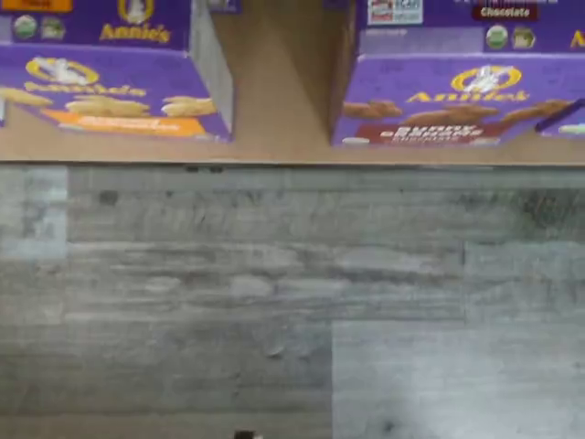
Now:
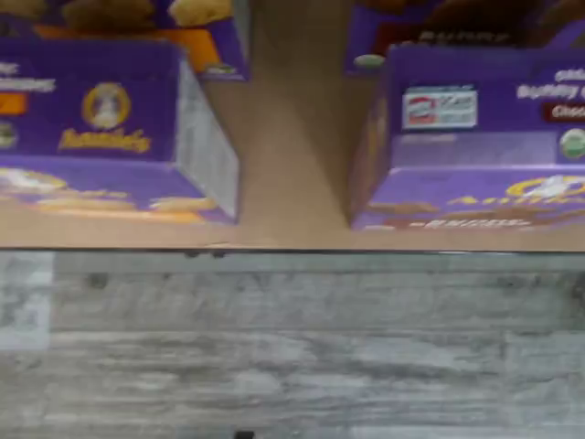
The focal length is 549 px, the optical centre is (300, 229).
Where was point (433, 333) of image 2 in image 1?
[404, 243]
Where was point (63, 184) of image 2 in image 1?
[96, 78]
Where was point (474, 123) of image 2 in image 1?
[421, 20]
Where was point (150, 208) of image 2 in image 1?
[161, 112]
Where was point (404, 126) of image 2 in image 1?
[368, 23]
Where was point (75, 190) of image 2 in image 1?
[103, 87]
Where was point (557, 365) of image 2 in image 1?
[510, 269]
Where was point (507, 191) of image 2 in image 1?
[452, 85]
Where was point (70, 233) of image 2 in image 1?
[86, 148]
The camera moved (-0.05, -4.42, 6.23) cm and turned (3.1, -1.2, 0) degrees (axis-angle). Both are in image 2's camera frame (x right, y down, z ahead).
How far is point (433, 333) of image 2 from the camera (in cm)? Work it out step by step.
In image 1: (404, 243)
Lens distortion: small
Without the rotation = (404, 243) rotated by (-3.1, 1.2, 0) degrees = (416, 273)
Parallax in y = 273 - 333 = -60 px
Pixels from centre = 273 - 229 = 44 px
Depth = (focal length * move down - pixels from centre * move ahead) / parallax = (549 * (-4.42) - 44 * 6.23) / (-60) = (-2426.58 - 274.12) / (-60) = -2700.7 / (-60) = 45.0 cm
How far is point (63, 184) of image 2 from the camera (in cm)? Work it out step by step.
In image 1: (96, 78)
Lens distortion: small
Without the rotation = (96, 78) rotated by (-3.1, 1.2, 0) degrees = (112, 111)
Parallax in y = 111 - 184 = -73 px
Pixels from centre = 111 - 229 = -118 px
Depth = (focal length * move down - pixels from centre * move ahead) / parallax = (549 * (-4.42) - (-118) * 6.23) / (-73) = (-2426.58 - (-735.14)) / (-73) = -1691.44 / (-73) = 23.2 cm
